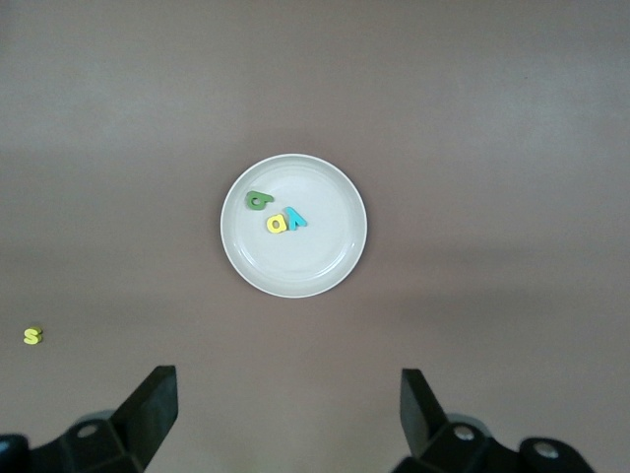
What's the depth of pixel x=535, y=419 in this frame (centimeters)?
60.8 cm

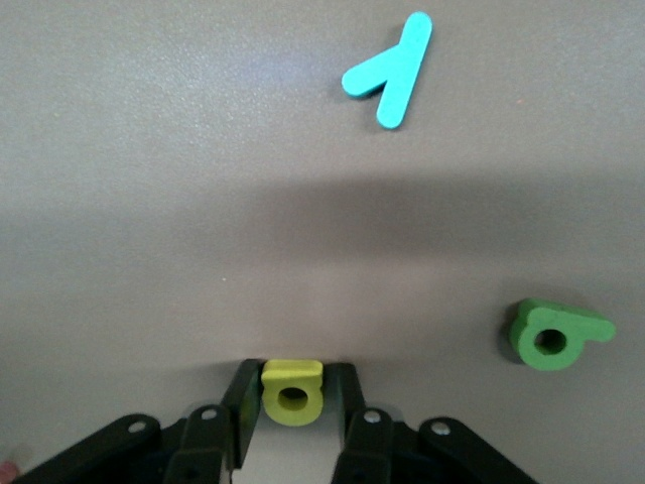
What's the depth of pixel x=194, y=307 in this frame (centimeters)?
15.3 cm

